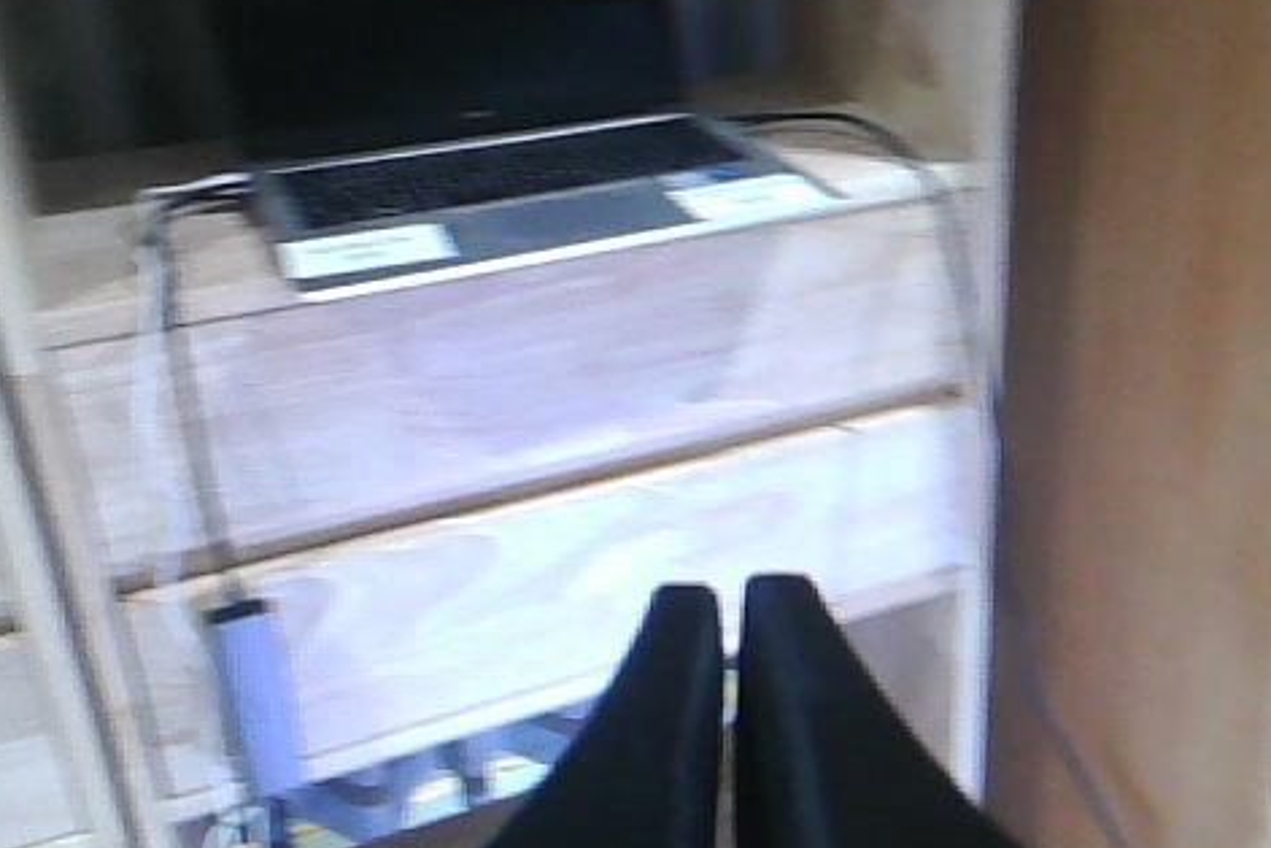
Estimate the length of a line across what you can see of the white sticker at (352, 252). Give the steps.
True size: about 8.7 cm
Edge pixels: (283, 262), (452, 239)
Size in the image = sqrt((452 - 283)^2 + (262 - 239)^2) = 171 px
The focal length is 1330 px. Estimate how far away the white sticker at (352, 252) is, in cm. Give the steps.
Depth = focal length * true size / size in the image = 1330 * 8.7 / 171 = 67.7 cm
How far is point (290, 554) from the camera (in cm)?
77.0
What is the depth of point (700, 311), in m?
0.822
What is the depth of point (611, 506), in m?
0.734
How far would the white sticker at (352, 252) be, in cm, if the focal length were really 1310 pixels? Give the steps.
Depth = focal length * true size / size in the image = 1310 * 8.7 / 171 = 66.6 cm
